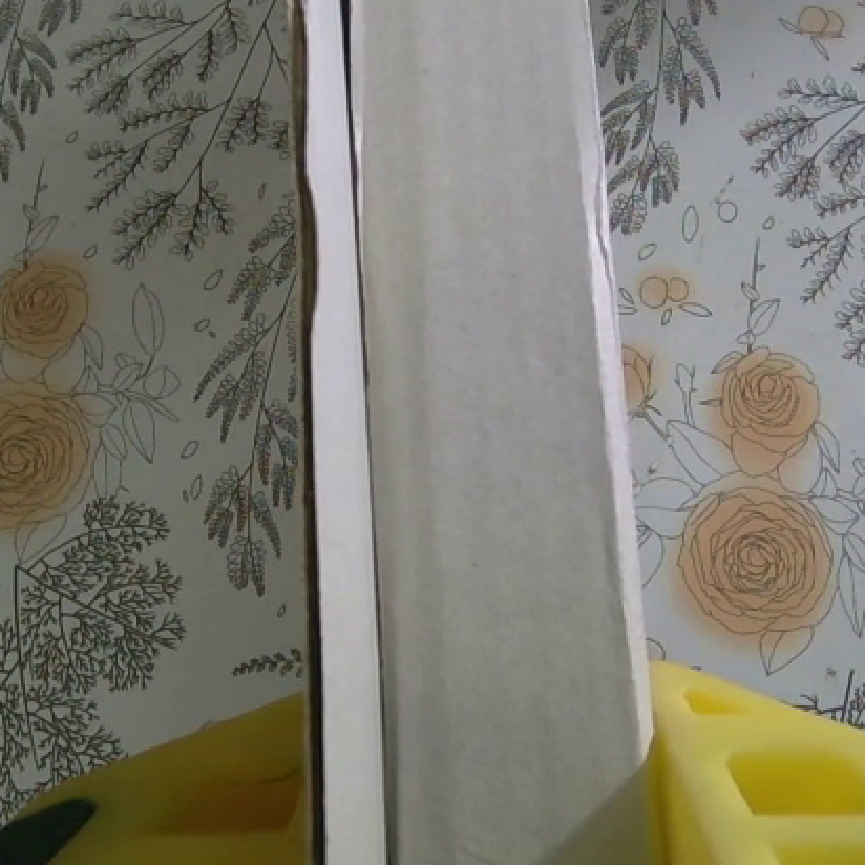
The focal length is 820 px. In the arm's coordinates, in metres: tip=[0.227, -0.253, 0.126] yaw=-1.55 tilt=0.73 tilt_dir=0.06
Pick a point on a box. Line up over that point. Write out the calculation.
Box: at (469, 429)
Going straight down, the gripper lands at: (520, 707)
Offset right in the picture: about -0.003 m
Offset up in the picture: about 0.026 m
Picture right, in the arm's axes = (cos(yaw), sin(yaw)) = (cos(-1.55), sin(-1.55)) = (0.021, -1.000)
Picture up, in the arm's axes = (-sin(yaw), cos(yaw)) = (1.000, 0.021)
Move = offset right * picture right + offset up * picture up = -0.003 * (0.021, -1.000) + 0.026 * (1.000, 0.021) = (0.026, 0.004) m
Target = tip + move = (0.227, -0.253) + (0.026, 0.004) = (0.253, -0.249) m
Distance to move = sqrt(0.026^2 + 0.004^2) = 0.026 m
Already lined up (within 0.02 m)? 0.026 >= 0.02, so no
